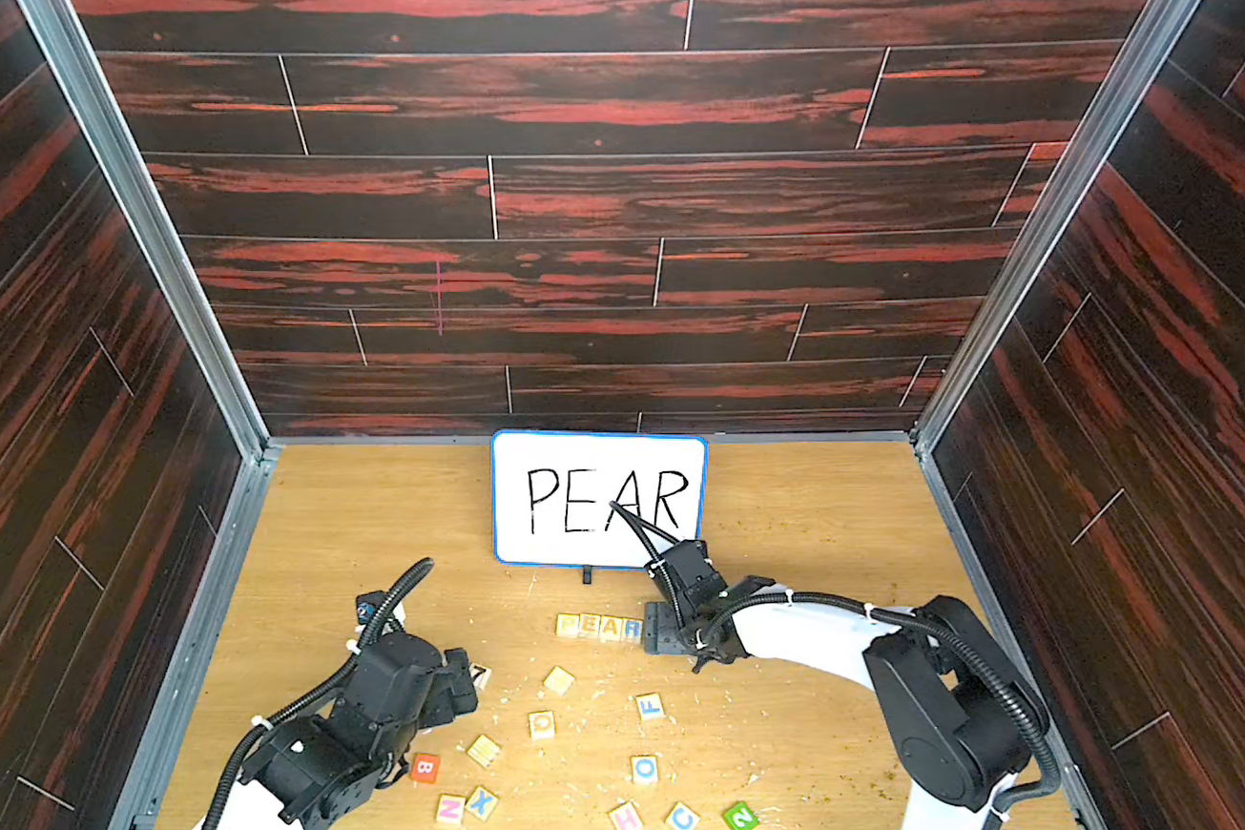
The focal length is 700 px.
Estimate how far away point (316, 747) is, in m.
0.55
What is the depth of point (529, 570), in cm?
103.5
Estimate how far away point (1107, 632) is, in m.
0.84
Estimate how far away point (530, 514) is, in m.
1.00
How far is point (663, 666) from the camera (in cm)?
95.0
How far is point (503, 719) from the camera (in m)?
0.91
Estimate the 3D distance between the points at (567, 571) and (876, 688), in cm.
55.4
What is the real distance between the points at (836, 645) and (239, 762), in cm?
47.8
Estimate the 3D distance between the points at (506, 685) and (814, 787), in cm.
40.3
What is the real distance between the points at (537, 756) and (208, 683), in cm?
45.3
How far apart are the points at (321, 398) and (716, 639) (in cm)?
80.0
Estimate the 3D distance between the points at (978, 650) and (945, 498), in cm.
77.3
